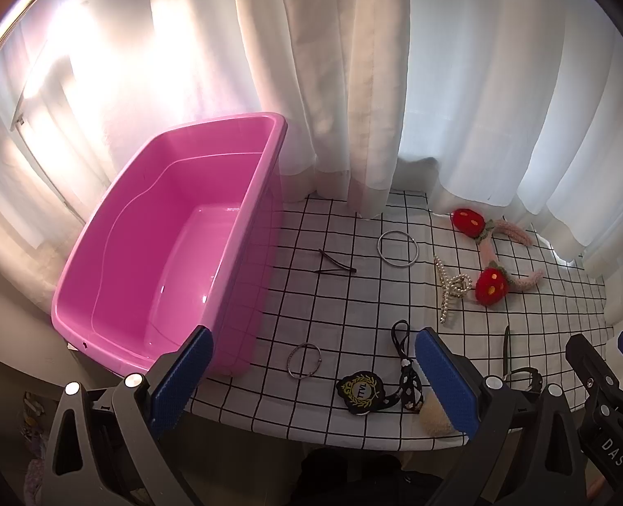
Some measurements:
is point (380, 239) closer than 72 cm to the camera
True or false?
True.
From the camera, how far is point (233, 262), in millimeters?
Approximately 192 mm.
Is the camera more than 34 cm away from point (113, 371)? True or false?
False.
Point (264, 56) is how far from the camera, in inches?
Approximately 9.5 in.
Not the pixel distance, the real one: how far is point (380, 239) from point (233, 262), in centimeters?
Approximately 28.8 cm.
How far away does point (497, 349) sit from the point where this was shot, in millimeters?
Approximately 295 mm.
